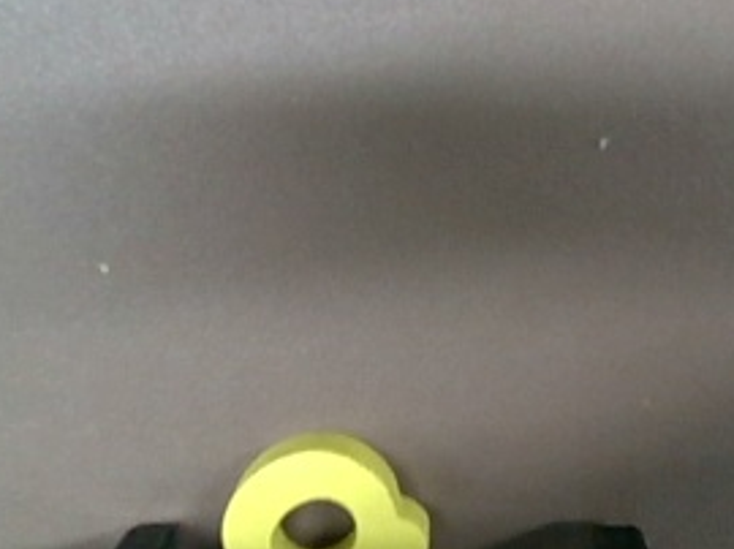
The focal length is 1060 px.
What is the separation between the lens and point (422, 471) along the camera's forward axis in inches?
6.18

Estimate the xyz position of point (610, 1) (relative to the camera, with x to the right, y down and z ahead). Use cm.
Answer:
(3.4, -3.8, 14.1)

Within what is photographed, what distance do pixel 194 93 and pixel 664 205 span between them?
0.07m

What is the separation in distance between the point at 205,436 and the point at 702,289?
75 mm

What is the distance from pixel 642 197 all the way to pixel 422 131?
1.29 inches

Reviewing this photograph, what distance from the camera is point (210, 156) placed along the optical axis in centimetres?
14.7

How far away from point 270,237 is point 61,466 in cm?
4.5

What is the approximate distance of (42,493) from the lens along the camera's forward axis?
159 millimetres

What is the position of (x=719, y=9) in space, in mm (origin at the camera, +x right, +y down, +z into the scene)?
(49, -37, 141)

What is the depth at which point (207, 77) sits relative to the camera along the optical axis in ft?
0.47

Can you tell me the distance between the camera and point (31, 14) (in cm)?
14.3

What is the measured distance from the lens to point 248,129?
0.15m

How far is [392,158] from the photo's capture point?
0.15 m

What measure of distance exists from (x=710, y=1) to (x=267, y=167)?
0.216 ft

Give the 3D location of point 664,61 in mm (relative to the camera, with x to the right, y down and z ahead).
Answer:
(42, -30, 142)

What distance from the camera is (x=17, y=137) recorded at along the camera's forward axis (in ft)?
0.48

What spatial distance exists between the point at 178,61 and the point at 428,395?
5.9cm

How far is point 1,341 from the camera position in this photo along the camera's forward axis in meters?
0.15
